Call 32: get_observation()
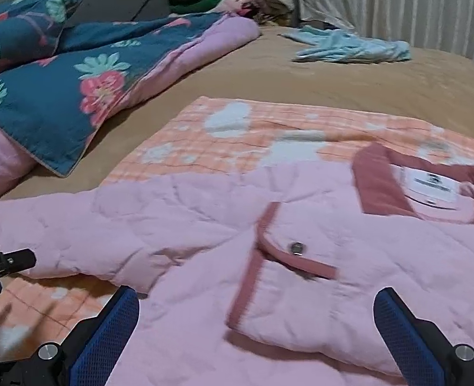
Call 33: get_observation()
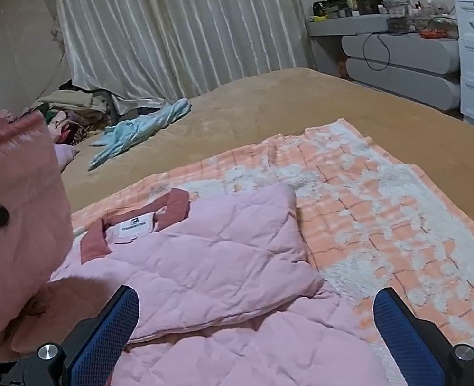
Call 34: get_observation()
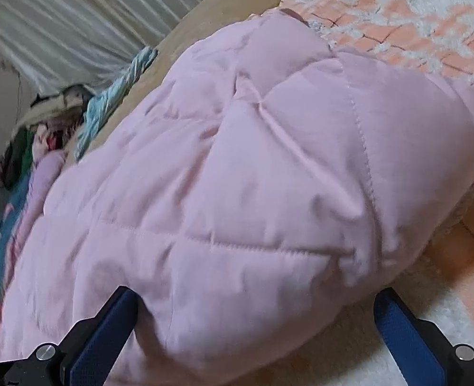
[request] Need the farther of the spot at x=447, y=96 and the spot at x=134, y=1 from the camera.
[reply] The spot at x=134, y=1.
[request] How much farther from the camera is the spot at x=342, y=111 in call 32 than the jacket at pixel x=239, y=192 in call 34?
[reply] 46.3 cm.
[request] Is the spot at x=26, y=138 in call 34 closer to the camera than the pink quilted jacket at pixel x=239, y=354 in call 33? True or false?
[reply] False.
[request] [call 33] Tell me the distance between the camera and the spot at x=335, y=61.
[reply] 259.8 cm.
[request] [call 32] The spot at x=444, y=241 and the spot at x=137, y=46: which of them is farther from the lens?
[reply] The spot at x=137, y=46.
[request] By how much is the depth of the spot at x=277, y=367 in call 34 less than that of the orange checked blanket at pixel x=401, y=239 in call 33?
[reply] 18.1 cm.
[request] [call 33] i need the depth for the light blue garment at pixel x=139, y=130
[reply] 114.5 cm.
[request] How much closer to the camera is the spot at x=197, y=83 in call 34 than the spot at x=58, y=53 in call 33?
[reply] 210.9 cm.
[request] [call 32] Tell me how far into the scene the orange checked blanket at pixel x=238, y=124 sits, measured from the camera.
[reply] 55.0 cm.
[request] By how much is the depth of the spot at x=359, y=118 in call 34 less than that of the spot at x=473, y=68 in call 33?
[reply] 82.6 cm.
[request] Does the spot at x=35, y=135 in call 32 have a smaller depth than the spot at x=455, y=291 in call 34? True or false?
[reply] False.
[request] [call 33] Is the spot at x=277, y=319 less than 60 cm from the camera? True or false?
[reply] True.
